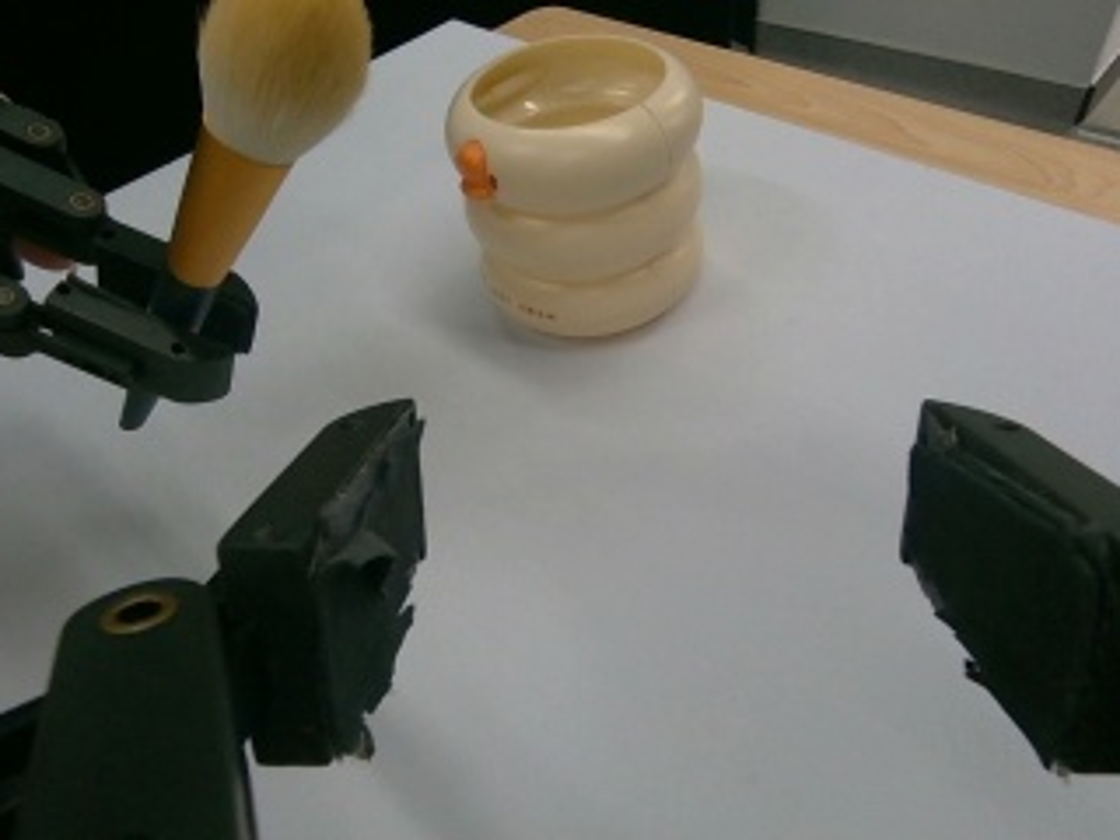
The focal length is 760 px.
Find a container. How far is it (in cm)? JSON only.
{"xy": [572, 183], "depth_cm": 27.3}
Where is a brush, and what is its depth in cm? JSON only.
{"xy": [246, 134], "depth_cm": 12.5}
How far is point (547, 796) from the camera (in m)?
0.22
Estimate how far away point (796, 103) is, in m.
0.50
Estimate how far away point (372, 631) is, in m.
0.08
